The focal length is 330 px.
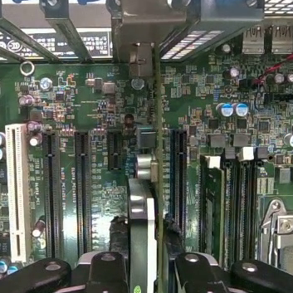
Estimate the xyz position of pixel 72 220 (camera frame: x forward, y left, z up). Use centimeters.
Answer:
(21.5, 4.9, -4.8)

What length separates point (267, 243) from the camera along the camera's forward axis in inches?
8.96

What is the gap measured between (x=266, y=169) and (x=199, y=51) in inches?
3.87

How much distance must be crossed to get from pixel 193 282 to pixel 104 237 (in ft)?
0.44

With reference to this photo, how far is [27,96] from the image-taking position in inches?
7.91

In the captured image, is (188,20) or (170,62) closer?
(188,20)

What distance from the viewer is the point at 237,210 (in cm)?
22.3

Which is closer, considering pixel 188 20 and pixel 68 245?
pixel 188 20

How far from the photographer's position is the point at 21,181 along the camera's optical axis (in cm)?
19.7

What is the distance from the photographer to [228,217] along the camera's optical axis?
224 mm

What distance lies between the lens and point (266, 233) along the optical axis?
22.6 cm

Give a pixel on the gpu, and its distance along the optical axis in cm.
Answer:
[143, 226], 13.9 cm

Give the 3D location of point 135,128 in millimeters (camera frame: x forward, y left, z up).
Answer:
(211, 7, 12)

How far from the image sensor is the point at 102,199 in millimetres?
215

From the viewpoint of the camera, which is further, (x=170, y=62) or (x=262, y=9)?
(x=170, y=62)

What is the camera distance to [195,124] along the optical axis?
0.21 m

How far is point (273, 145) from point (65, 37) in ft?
0.51

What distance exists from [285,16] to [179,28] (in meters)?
0.09
